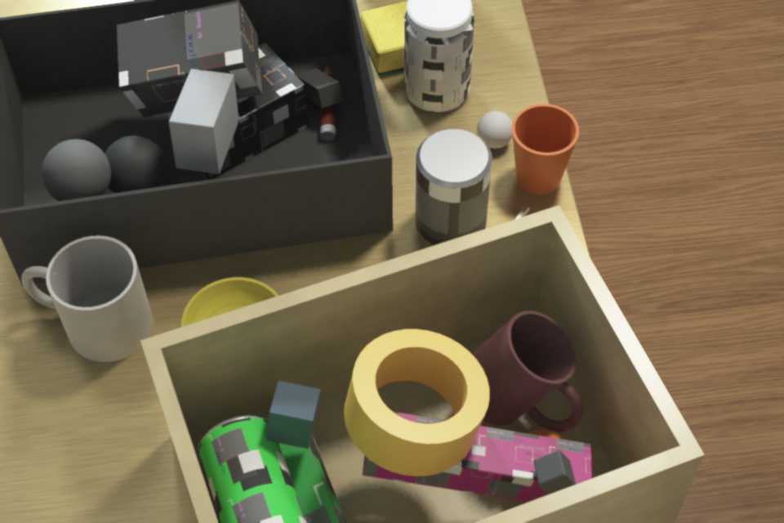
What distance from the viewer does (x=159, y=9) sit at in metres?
1.356

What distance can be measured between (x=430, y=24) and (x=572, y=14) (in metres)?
1.336

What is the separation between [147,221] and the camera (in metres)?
1.235

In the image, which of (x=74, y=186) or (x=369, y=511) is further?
(x=74, y=186)

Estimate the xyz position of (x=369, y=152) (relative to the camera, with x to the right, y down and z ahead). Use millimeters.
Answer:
(-24, -118, 1375)

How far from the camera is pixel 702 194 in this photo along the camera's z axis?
231.3 cm

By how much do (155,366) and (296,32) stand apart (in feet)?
1.712

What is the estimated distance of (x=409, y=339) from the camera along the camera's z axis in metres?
1.053

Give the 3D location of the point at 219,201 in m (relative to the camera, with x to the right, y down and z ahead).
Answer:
(-0.167, -0.058, 1.228)

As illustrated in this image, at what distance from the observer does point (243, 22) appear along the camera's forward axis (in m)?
1.280

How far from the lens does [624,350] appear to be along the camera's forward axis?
1041 mm

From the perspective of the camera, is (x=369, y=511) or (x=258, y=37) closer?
(x=369, y=511)

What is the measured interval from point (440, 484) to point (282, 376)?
185 mm

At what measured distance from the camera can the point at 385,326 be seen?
1148 mm

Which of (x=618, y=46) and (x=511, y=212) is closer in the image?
(x=511, y=212)

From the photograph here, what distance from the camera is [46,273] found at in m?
1.194

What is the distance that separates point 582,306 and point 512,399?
0.330 feet
